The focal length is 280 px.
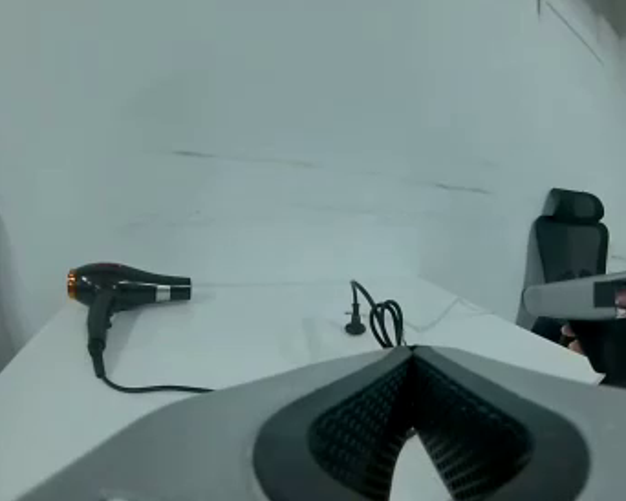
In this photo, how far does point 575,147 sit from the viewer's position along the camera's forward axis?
946 millimetres

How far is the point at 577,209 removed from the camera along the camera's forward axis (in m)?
0.890

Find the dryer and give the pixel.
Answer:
[127,284]

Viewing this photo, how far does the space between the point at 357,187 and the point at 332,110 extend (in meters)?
0.215

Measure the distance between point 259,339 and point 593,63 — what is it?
2233 mm

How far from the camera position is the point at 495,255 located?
92.5cm

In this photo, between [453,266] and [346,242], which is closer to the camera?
[346,242]

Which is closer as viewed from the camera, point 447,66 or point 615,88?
point 447,66

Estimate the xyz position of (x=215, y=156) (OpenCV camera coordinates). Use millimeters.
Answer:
(-233, -208, 641)

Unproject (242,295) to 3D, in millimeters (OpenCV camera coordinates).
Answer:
(-161, 102, 667)

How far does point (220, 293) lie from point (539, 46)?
157.0cm

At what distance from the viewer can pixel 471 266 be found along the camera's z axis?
0.901 m

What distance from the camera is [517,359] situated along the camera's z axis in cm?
38.3

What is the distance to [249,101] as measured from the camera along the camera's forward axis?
0.626 m

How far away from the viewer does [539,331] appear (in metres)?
0.908

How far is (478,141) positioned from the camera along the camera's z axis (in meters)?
0.790

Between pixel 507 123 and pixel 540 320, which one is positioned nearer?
pixel 507 123

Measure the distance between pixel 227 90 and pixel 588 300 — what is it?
744 millimetres
